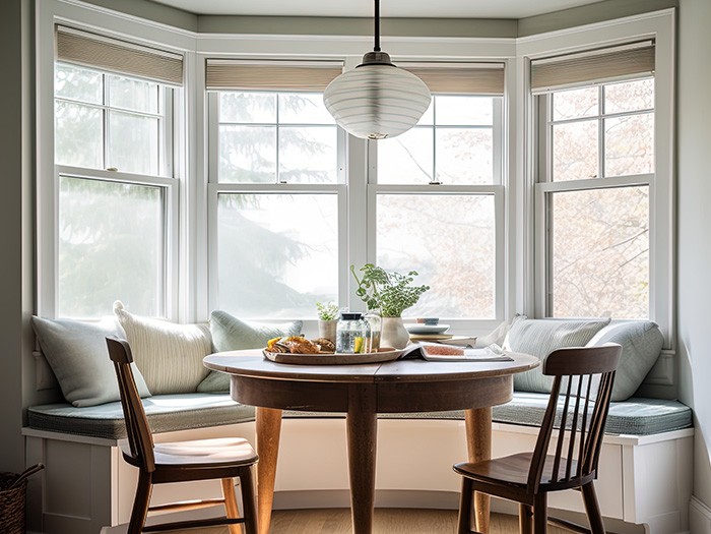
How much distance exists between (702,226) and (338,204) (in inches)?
74.4

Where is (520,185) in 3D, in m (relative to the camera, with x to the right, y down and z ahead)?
(0.91, -0.45, 4.46)

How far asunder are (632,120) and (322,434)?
2.27 m

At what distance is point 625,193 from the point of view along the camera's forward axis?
4.22 meters

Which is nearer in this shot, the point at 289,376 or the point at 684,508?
the point at 289,376

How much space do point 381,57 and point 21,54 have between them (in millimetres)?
1713

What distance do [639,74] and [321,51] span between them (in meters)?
1.69

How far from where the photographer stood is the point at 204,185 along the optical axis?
4.46m

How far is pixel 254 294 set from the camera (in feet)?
14.8

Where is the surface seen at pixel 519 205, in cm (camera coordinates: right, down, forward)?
(91, -34, 446)

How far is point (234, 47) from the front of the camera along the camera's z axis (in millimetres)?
4457

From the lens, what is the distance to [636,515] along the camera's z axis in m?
3.37

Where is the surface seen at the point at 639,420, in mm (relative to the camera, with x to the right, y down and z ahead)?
(1181, 638, 3355)

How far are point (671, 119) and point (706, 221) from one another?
0.69 metres

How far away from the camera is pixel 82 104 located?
403 centimetres

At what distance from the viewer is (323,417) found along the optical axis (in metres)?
3.91

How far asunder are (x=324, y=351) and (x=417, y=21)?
2.31 metres

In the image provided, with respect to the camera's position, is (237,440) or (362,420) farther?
(237,440)

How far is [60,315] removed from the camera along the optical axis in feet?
12.8

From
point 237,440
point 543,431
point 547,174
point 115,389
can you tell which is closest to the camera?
point 543,431

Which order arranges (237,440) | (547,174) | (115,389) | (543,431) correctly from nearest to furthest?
(543,431)
(237,440)
(115,389)
(547,174)

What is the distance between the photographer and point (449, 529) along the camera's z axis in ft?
12.1

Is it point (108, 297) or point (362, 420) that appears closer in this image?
point (362, 420)
